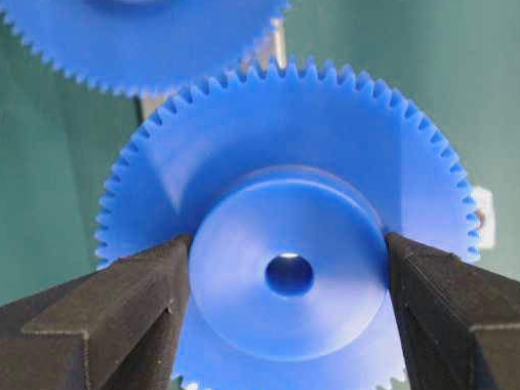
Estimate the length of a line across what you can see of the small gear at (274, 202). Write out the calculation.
True span ≈ 9.4 cm
Edges: (194, 84), (392, 377)
Span in pixels = sqrt((392 - 194)^2 + (377 - 84)^2) = 354 px
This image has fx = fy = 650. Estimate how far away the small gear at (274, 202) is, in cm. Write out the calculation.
Depth = focal length * true span / span in pixels = 650 * 9.4 / 354 = 17.3 cm
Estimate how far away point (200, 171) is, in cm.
16.7
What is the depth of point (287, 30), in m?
0.292
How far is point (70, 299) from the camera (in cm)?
11.1
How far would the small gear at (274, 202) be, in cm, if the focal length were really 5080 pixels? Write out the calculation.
Depth = focal length * true span / span in pixels = 5080 * 9.4 / 354 = 134.9 cm
